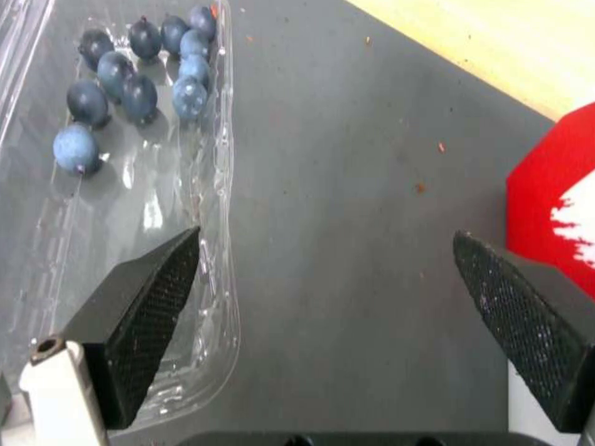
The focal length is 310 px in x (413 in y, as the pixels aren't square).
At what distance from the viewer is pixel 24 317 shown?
133 mm

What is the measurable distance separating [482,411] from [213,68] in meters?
0.225

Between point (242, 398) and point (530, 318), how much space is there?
0.108 metres

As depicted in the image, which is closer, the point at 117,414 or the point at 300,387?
the point at 117,414

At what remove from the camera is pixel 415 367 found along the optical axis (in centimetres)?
15.1

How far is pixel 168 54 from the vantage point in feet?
0.701

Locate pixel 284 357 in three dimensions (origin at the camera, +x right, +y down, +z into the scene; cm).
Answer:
(-0.6, 4.7, 14.2)

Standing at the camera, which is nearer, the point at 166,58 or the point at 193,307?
the point at 193,307

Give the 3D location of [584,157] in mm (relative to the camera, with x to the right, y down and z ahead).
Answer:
(134, -23, 140)

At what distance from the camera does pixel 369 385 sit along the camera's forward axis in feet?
0.472

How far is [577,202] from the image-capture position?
13.1 cm

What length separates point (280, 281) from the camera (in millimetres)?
158

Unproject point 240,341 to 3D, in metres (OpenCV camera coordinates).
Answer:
(-0.027, 0.042, 0.142)

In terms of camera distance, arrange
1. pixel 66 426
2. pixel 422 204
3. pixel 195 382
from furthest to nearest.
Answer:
1. pixel 422 204
2. pixel 195 382
3. pixel 66 426

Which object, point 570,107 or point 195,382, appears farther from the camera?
point 570,107

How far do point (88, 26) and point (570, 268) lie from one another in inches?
11.71

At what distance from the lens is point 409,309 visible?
0.535 ft

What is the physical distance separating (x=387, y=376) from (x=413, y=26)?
25.1 centimetres

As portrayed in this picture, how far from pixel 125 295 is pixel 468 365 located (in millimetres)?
159

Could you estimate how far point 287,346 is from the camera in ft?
0.475

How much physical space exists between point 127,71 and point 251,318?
0.131m

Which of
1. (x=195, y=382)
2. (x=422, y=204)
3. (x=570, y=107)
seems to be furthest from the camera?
(x=570, y=107)

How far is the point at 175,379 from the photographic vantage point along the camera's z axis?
5.16 inches
